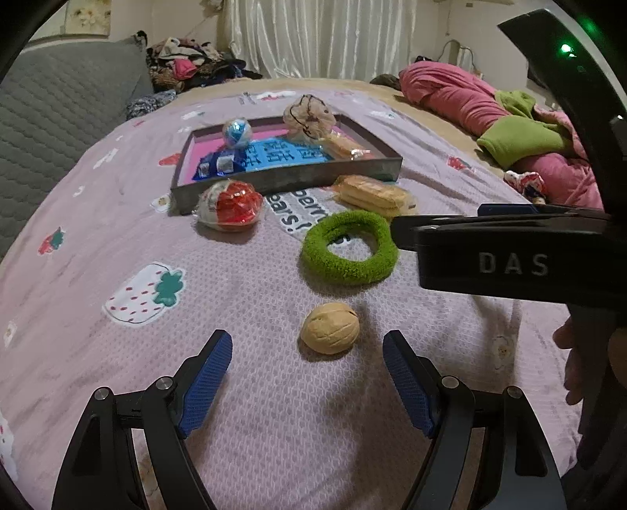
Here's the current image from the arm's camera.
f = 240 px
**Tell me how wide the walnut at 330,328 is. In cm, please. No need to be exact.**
Around 3 cm

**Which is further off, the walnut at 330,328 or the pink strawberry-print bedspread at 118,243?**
The pink strawberry-print bedspread

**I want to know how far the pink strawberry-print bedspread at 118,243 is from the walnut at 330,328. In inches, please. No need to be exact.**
Around 10 in

